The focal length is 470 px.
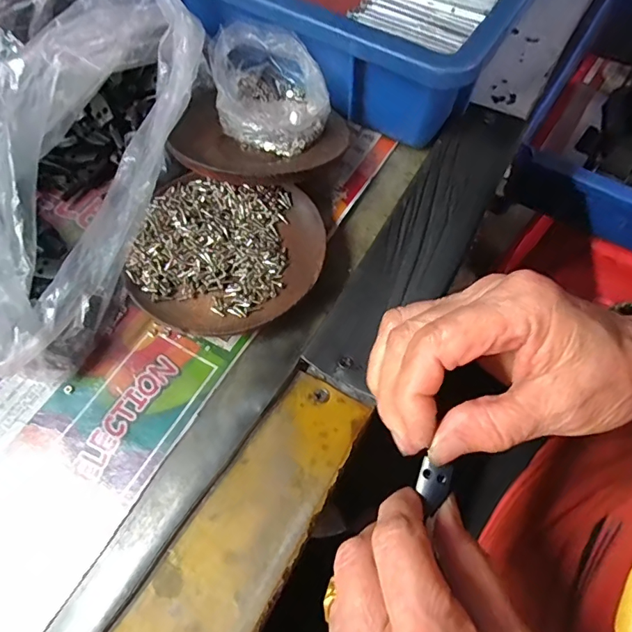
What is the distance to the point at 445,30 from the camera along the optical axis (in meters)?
0.34

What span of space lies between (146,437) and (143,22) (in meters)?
0.26

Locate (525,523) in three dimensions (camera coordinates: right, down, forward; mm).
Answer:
(127, 126, 286)

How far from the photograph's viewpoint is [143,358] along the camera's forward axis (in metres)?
0.26

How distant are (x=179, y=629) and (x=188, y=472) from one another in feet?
0.21

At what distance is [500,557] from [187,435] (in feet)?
0.64

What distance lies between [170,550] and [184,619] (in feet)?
0.09

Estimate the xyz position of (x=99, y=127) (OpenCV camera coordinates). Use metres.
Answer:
(-0.145, -0.126, 0.316)

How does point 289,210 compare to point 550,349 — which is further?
point 289,210

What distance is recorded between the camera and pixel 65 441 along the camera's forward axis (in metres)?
0.24

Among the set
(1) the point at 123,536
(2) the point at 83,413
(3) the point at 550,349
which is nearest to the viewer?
(3) the point at 550,349

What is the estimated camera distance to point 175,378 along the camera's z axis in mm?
255

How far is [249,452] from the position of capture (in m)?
0.24

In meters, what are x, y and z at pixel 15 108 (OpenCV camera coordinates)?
(-0.171, -0.118, 0.268)

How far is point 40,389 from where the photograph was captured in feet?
0.83

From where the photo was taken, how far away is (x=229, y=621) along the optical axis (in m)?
0.21

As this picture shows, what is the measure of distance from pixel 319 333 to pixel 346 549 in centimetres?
11.0

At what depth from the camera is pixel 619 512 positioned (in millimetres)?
239

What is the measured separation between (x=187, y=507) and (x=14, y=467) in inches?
3.63

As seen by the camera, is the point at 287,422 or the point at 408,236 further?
the point at 408,236

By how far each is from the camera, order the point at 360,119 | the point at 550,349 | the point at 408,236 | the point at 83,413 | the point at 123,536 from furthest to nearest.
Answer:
1. the point at 360,119
2. the point at 408,236
3. the point at 83,413
4. the point at 123,536
5. the point at 550,349

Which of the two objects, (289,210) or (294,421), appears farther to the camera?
(289,210)

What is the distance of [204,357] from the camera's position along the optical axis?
25.9 cm
